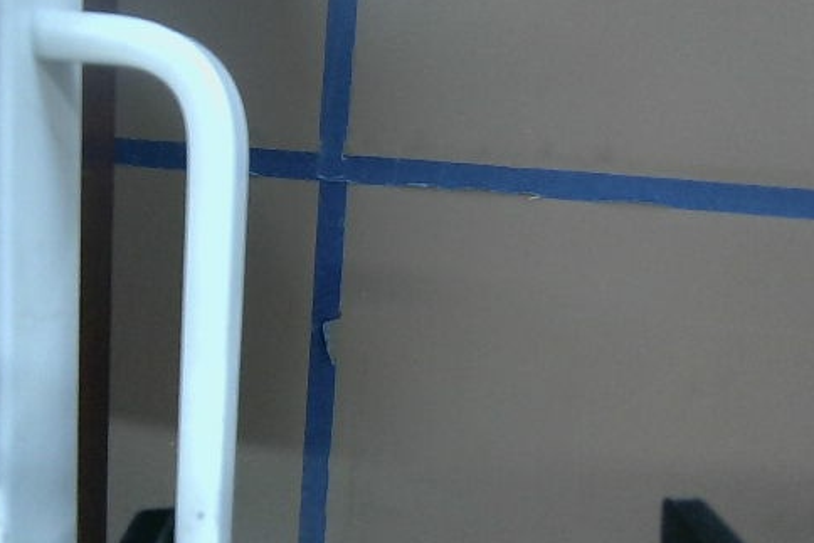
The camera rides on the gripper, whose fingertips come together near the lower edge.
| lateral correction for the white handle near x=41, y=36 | 6.5 centimeters to the left |
